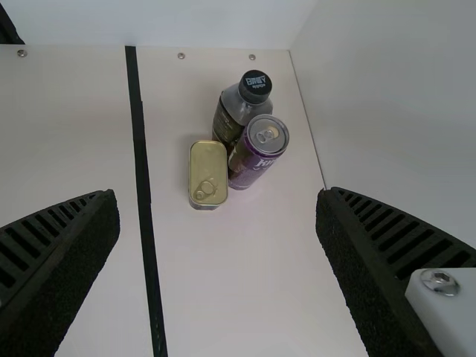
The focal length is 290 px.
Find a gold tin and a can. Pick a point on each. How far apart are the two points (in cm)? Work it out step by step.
Gold tin: pixel (209, 165), depth ≈ 43.6 cm
Can: pixel (263, 141), depth ≈ 35.1 cm
Difference across the image ≈ 7.7 cm
Depth difference = 43.6 − 35.1 = 8.5 cm
Total distance = √(difference across the image² + depth difference²) = √(7.7² + 8.5²) = 11.5 cm
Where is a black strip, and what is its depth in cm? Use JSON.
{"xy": [156, 314], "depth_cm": 39.9}
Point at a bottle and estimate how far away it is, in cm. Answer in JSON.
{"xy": [243, 100], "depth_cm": 37.3}
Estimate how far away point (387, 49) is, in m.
0.373
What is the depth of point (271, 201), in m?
0.494
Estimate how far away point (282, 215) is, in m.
0.491
